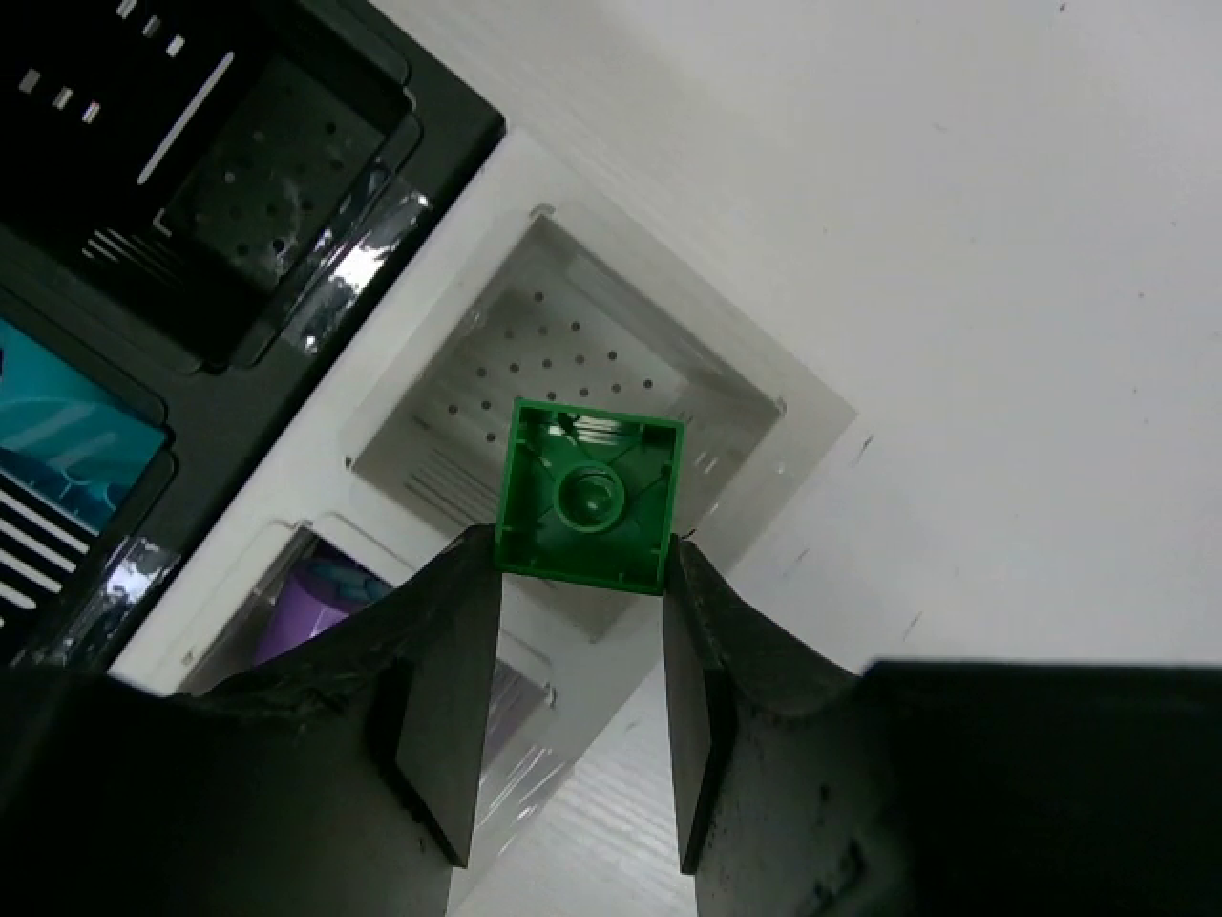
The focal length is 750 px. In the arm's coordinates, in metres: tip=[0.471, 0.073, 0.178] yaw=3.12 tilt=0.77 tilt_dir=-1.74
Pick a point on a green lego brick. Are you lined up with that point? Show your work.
Green lego brick: pixel (590, 493)
Spot straight below the gripper: (580, 549)
Error right in the picture ≈ 0.002 m
Error up in the picture ≈ 0.012 m
Picture right, in the arm's axes = (cos(yaw), sin(yaw)) = (cos(3.12), sin(3.12)) = (-1.000, 0.022)
Picture up, in the arm's axes = (-sin(yaw), cos(yaw)) = (-0.022, -1.000)
Move = error right * picture right + error up * picture up = 0.002 * (-1.000, 0.022) + 0.012 * (-0.022, -1.000) = (-0.002, -0.012) m
Target = tip + move = (0.471, 0.073) + (-0.002, -0.012) = (0.469, 0.061) m
Distance to move = sqrt((-0.002)^2 + (-0.012)^2) = 0.012 m
Lined up (within 0.02 m)? 0.012 < 0.02, so yes
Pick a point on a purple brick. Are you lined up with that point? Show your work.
Purple brick: pixel (316, 591)
Spot straight below the gripper: (580, 549)
Error right in the picture ≈ -0.072 m
Error up in the picture ≈ -0.030 m
Picture right, in the arm's axes = (cos(yaw), sin(yaw)) = (cos(3.12), sin(3.12)) = (-1.000, 0.022)
Picture up, in the arm's axes = (-sin(yaw), cos(yaw)) = (-0.022, -1.000)
Move = error right * picture right + error up * picture up = -0.072 * (-1.000, 0.022) + (-0.030) * (-0.022, -1.000) = (0.073, 0.028) m
Target = tip + move = (0.471, 0.073) + (0.073, 0.028) = (0.544, 0.101) m
Distance to move = sqrt(0.073^2 + 0.028^2) = 0.078 m
Lined up (within 0.02 m)? 0.078 >= 0.02, so no
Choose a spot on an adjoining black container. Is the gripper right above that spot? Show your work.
Adjoining black container: pixel (440, 144)
Spot straight below the gripper: (580, 549)
Error right in the picture ≈ -0.029 m
Error up in the picture ≈ 0.085 m
Picture right, in the arm's axes = (cos(yaw), sin(yaw)) = (cos(3.12), sin(3.12)) = (-1.000, 0.022)
Picture up, in the arm's axes = (-sin(yaw), cos(yaw)) = (-0.022, -1.000)
Move = error right * picture right + error up * picture up = -0.029 * (-1.000, 0.022) + 0.085 * (-0.022, -1.000) = (0.027, -0.086) m
Target = tip + move = (0.471, 0.073) + (0.027, -0.086) = (0.498, -0.013) m
Distance to move = sqrt(0.027^2 + (-0.086)^2) = 0.090 m
Lined up (within 0.02 m)? 0.090 >= 0.02, so no
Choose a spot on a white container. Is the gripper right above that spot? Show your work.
White container: pixel (747, 388)
Spot straight below the gripper: (580, 549)
Error right in the picture ≈ 0.045 m
Error up in the picture ≈ 0.031 m
Picture right, in the arm's axes = (cos(yaw), sin(yaw)) = (cos(3.12), sin(3.12)) = (-1.000, 0.022)
Picture up, in the arm's axes = (-sin(yaw), cos(yaw)) = (-0.022, -1.000)
Move = error right * picture right + error up * picture up = 0.045 * (-1.000, 0.022) + 0.031 * (-0.022, -1.000) = (-0.046, -0.030) m
Target = tip + move = (0.471, 0.073) + (-0.046, -0.030) = (0.425, 0.043) m
Distance to move = sqrt((-0.046)^2 + (-0.030)^2) = 0.055 m
Lined up (within 0.02 m)? 0.055 >= 0.02, so no
